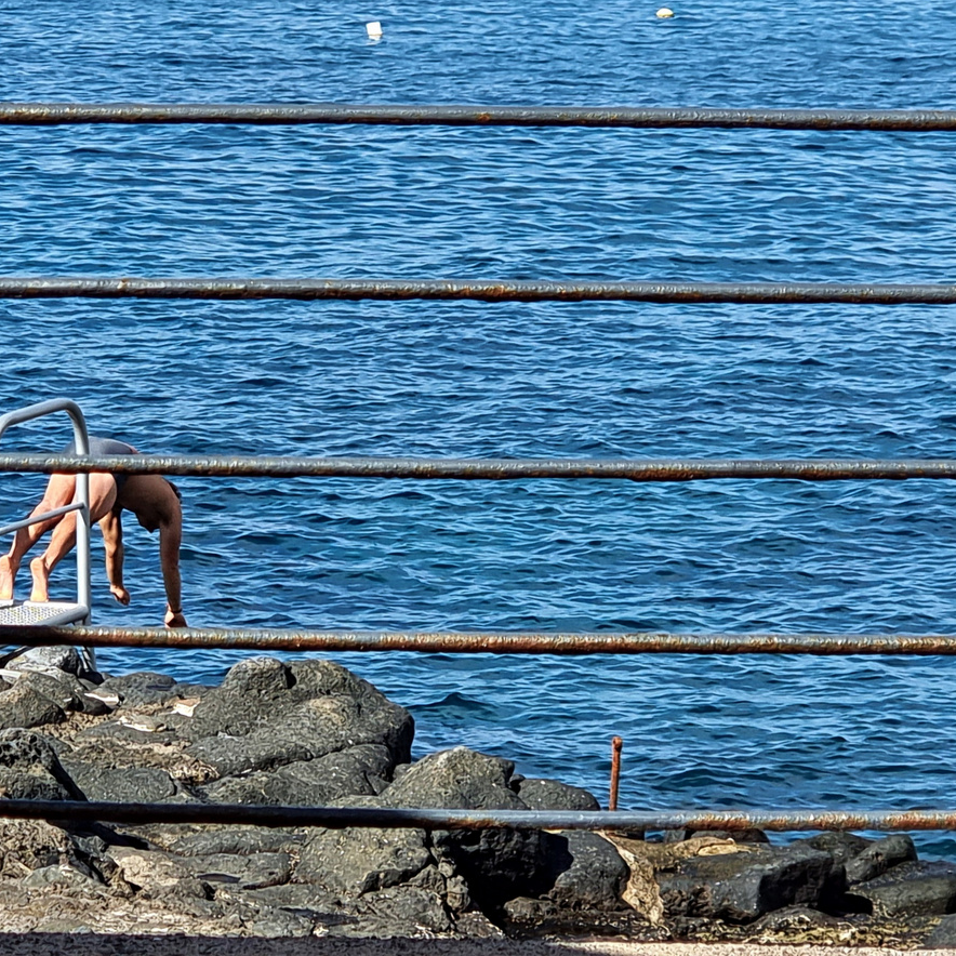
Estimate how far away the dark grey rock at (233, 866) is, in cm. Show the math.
Edges: (186, 864), (291, 863)
Real size ≈ 40.3 cm
Size in the image = sqrt((291 - 186)^2 + (864 - 863)^2) = 105 px
Focal length ≈ 3800 px
Distance from the camera = focal length * real size / size in the image = 3800 * 40.3 / 105 = 1458.5 cm
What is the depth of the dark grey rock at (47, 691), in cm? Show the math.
Edges: (20, 675), (81, 708)
Real size ≈ 36.9 cm
Size in the image = sqrt((81 - 20)^2 + (708 - 675)^2) = 69 px
Distance from the camera = focal length * real size / size in the image = 3800 * 36.9 / 69 = 2032.2 cm
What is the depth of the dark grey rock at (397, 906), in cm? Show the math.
Edges: (357, 907), (443, 904)
Real size ≈ 31.4 cm
Size in the image = sqrt((443 - 357)^2 + (907 - 904)^2) = 86 px
Distance from the camera = focal length * real size / size in the image = 3800 * 31.4 / 86 = 1387.4 cm
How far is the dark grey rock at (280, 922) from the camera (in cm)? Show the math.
Edges: (248, 922), (311, 934)
Real size ≈ 20.5 cm
Size in the image = sqrt((311 - 248)^2 + (934 - 922)^2) = 64 px
Distance from the camera = focal length * real size / size in the image = 3800 * 20.5 / 64 = 1217.2 cm
